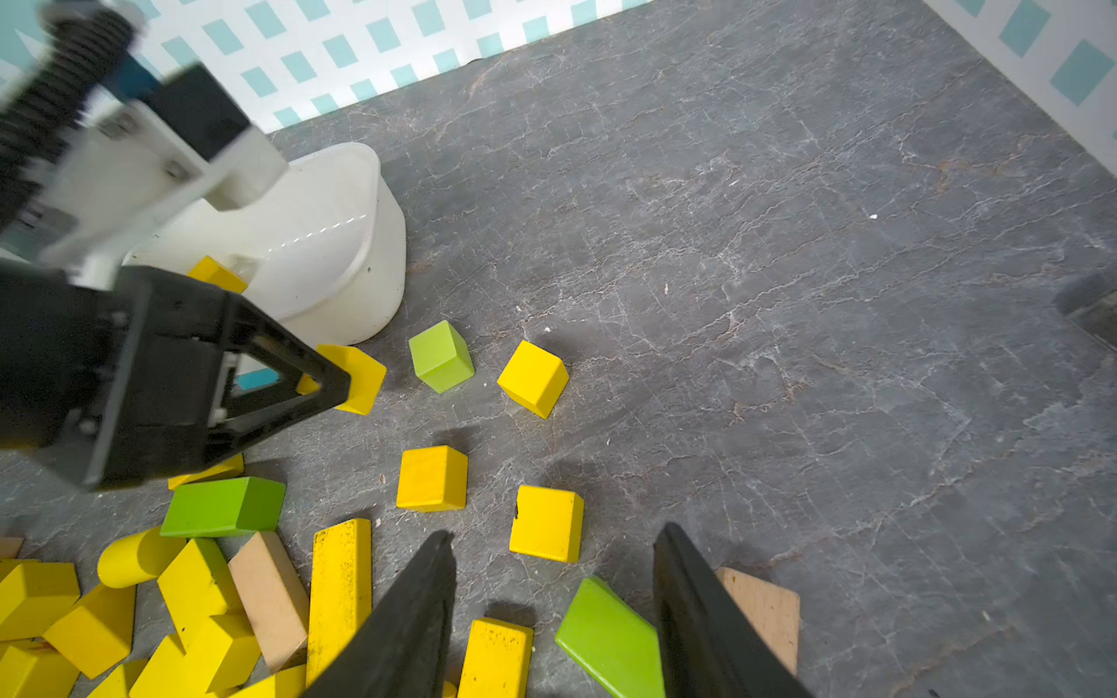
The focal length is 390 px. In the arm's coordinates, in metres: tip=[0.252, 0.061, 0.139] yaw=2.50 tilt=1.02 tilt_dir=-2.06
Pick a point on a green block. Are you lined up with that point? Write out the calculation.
Green block: at (223, 507)
Going straight down, the gripper lands at: (614, 576)
Error right in the picture ≈ -0.240 m
Error up in the picture ≈ 0.034 m
Picture right, in the arm's axes = (cos(yaw), sin(yaw)) = (cos(2.50), sin(2.50)) = (-0.801, 0.598)
Picture up, in the arm's axes = (-sin(yaw), cos(yaw)) = (-0.598, -0.801)
Move = error right · picture right + error up · picture up = -0.240 · (-0.801, 0.598) + 0.034 · (-0.598, -0.801) = (0.172, -0.171) m
Goal = tip + move = (0.252, 0.061) + (0.172, -0.171) = (0.424, -0.110) m
Length of the move = √(0.172² + (-0.171)²) = 0.243 m
Lined up (within 0.02 m)? 0.243 ≥ 0.02, so no
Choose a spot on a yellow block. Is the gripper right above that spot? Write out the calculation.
Yellow block: at (498, 652)
Going straight down, the gripper lands at: (614, 576)
Error right in the picture ≈ -0.057 m
Error up in the picture ≈ -0.031 m
Picture right, in the arm's axes = (cos(yaw), sin(yaw)) = (cos(2.50), sin(2.50)) = (-0.801, 0.598)
Picture up, in the arm's axes = (-sin(yaw), cos(yaw)) = (-0.598, -0.801)
Move = error right · picture right + error up · picture up = -0.057 · (-0.801, 0.598) + (-0.031) · (-0.598, -0.801) = (0.064, -0.009) m
Goal = tip + move = (0.252, 0.061) + (0.064, -0.009) = (0.316, 0.052) m
Length of the move = √(0.064² + (-0.009)²) = 0.065 m
Lined up (within 0.02 m)? 0.065 ≥ 0.02, so no
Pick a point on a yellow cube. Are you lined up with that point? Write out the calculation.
Yellow cube: at (432, 469)
Going straight down, the gripper lands at: (614, 576)
Error right in the picture ≈ -0.097 m
Error up in the picture ≈ 0.050 m
Picture right, in the arm's axes = (cos(yaw), sin(yaw)) = (cos(2.50), sin(2.50)) = (-0.801, 0.598)
Picture up, in the arm's axes = (-sin(yaw), cos(yaw)) = (-0.598, -0.801)
Move = error right · picture right + error up · picture up = -0.097 · (-0.801, 0.598) + 0.050 · (-0.598, -0.801) = (0.048, -0.098) m
Goal = tip + move = (0.252, 0.061) + (0.048, -0.098) = (0.300, -0.037) m
Length of the move = √(0.048² + (-0.098)²) = 0.109 m
Lined up (within 0.02 m)? 0.109 ≥ 0.02, so no
